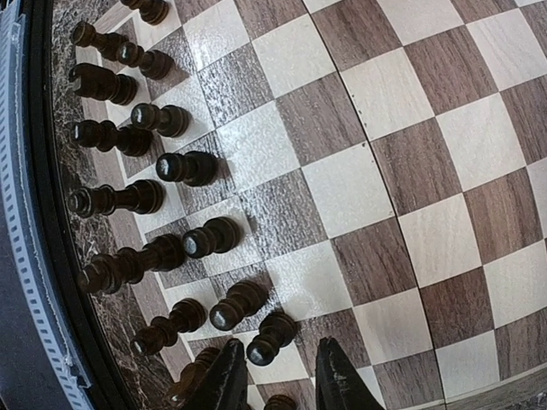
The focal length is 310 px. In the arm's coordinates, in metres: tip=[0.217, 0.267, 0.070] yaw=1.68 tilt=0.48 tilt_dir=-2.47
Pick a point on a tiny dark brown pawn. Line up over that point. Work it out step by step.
Tiny dark brown pawn: at (153, 9)
Going straight down, the gripper lands at: (303, 312)
Offset right in the image ≈ -0.074 m
Offset up in the image ≈ 0.148 m
Image right, in the arm's axes = (cos(yaw), sin(yaw)) = (cos(1.68), sin(1.68)) = (-0.109, 0.994)
Image up, in the arm's axes = (-sin(yaw), cos(yaw)) = (-0.994, -0.109)
Move = offset right × image right + offset up × image up = -0.074 × (-0.109, 0.994) + 0.148 × (-0.994, -0.109) = (-0.139, -0.090) m
Goal = tip + move = (0.217, 0.267) + (-0.139, -0.090) = (0.078, 0.177) m
Length of the move = √((-0.139)² + (-0.090)²) = 0.166 m
Lined up to begin with (within 0.02 m)? 0.166 ≥ 0.02, so no
